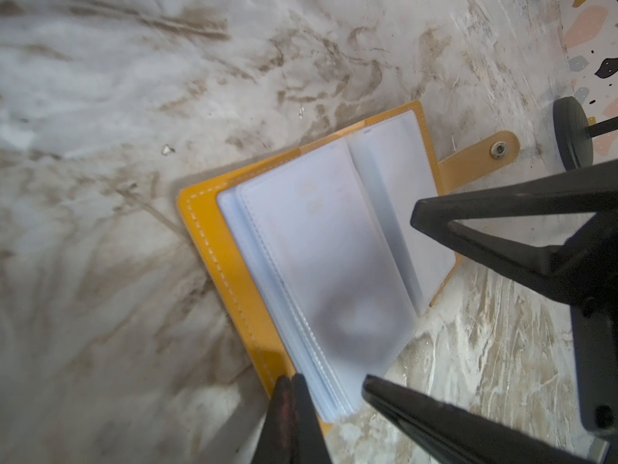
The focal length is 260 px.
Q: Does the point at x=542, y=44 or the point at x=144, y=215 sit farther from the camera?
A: The point at x=542, y=44.
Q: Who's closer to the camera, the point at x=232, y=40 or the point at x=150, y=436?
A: The point at x=150, y=436.
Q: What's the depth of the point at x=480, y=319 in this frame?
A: ~20.0 centimetres.
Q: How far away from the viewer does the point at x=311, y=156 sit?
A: ~10.7 centimetres.
